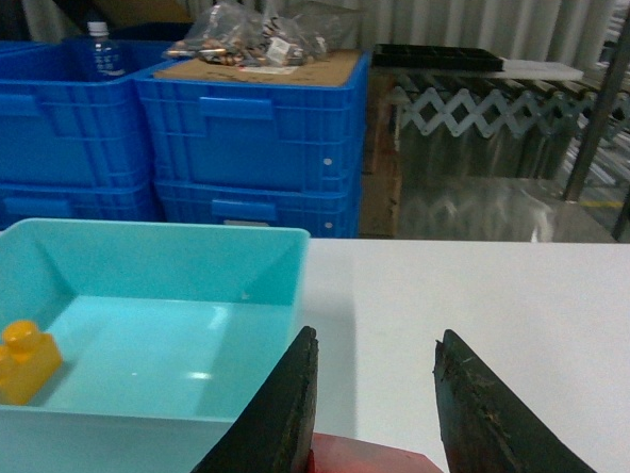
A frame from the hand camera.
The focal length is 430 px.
[request] How far is pixel (479, 443) from me, looking through this camera, in millimetres? Roughly is fine.
[reply] 73 millimeters.
[request] How far is pixel (344, 375) from me, looking through this camera, in millimetres? Roughly is fine.
[reply] 413 millimeters.
[request] How far is pixel (7, 104) from me, looking through this camera, in millimetres? Roughly is fine.
[reply] 598 millimeters.
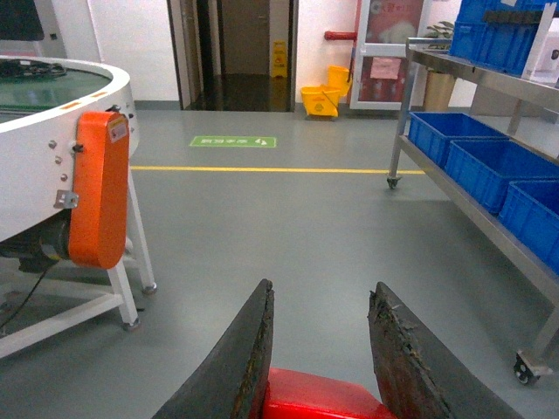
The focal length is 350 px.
[request] How far is pixel (44, 65) from me, looking through this camera, in millimetres? Roughly is fine.
[reply] 1641 millimeters.
[request] How far is pixel (435, 340) from me, looking through this camera, in millimetres? Roughly is fine.
[reply] 76 millimeters.
[request] How far is pixel (383, 304) from me, looking through this camera, in millimetres? Roughly is fine.
[reply] 87 millimeters.
